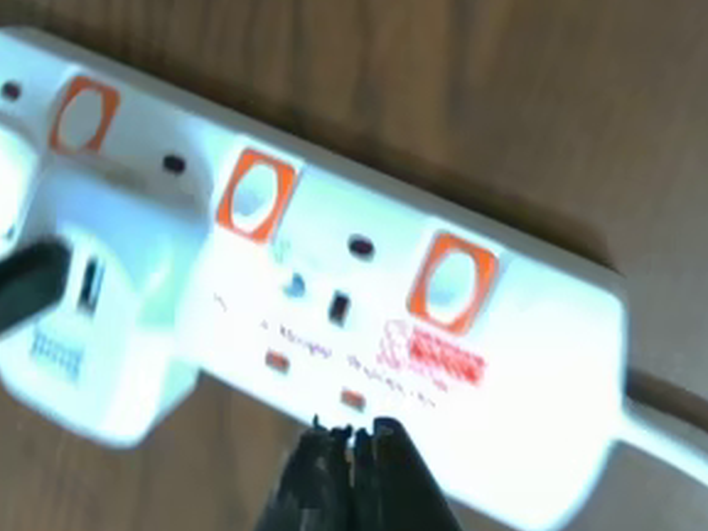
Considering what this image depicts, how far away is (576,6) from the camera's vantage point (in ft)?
0.62

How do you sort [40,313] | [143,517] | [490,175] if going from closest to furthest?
[40,313]
[490,175]
[143,517]

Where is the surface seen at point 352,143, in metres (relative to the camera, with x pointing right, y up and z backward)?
(0.000, 0.033, -0.216)

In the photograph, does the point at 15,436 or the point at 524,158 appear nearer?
the point at 524,158

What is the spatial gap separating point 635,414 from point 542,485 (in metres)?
0.03

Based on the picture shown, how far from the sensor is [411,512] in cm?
7.6

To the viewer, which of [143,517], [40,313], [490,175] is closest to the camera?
[40,313]

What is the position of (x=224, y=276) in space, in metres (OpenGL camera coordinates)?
(-0.034, -0.003, -0.211)

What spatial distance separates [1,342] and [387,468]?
5.89 inches

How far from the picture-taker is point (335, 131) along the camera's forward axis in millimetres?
217

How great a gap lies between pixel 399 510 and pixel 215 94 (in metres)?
0.17

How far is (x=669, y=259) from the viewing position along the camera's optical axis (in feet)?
0.65

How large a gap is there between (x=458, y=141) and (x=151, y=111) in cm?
8.3

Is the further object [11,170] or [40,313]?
[11,170]

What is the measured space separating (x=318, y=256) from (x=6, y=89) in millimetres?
104

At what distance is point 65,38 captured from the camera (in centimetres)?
23.7

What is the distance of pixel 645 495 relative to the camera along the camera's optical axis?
0.22 meters

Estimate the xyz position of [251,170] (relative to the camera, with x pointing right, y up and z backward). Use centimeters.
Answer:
(-2.7, 2.5, -20.5)

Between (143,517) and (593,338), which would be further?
(143,517)

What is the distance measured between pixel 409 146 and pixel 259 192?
42mm

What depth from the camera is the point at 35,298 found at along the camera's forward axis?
180mm

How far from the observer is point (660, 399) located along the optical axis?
0.21 meters

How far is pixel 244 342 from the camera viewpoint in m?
0.22
